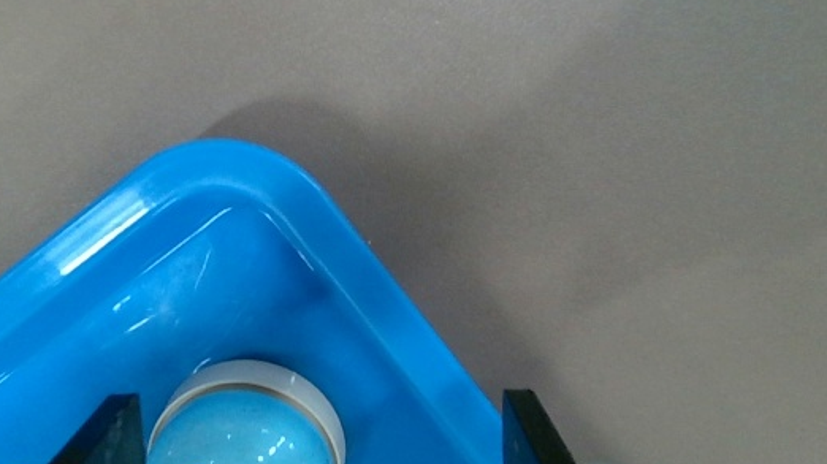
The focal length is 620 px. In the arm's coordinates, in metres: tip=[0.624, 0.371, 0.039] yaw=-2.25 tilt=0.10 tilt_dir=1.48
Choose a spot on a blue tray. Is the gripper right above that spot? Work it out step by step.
Blue tray: at (216, 257)
Where the gripper would land: (337, 339)
Offset right in the picture ≈ -0.039 m
Offset up in the picture ≈ 0.028 m
Picture right, in the arm's axes = (cos(yaw), sin(yaw)) = (cos(-2.25), sin(-2.25)) = (-0.628, -0.778)
Picture up, in the arm's axes = (-sin(yaw), cos(yaw)) = (0.778, -0.628)
Move = offset right · picture right + offset up · picture up = -0.039 · (-0.628, -0.778) + 0.028 · (0.778, -0.628) = (0.046, 0.013) m
New position = tip + move = (0.624, 0.371) + (0.046, 0.013) = (0.670, 0.384) m
Length of the move = √(0.046² + 0.013²) = 0.048 m
Lined up (within 0.02 m)? 0.048 ≥ 0.02, so no
